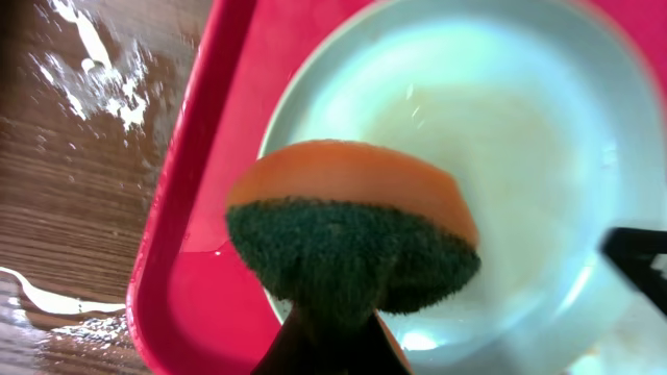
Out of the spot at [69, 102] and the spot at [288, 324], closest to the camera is the spot at [288, 324].
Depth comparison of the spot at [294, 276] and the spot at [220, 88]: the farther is the spot at [220, 88].
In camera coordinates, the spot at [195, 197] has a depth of 6.0 in.
